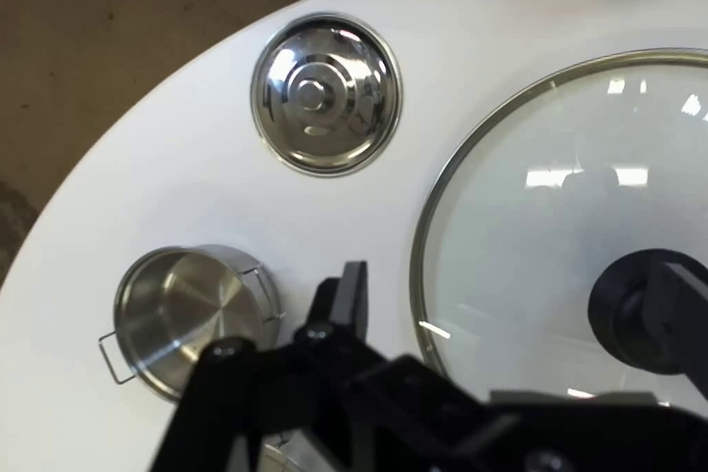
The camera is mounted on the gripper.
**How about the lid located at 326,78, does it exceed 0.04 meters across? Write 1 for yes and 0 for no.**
1

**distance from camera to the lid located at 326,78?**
0.295 meters

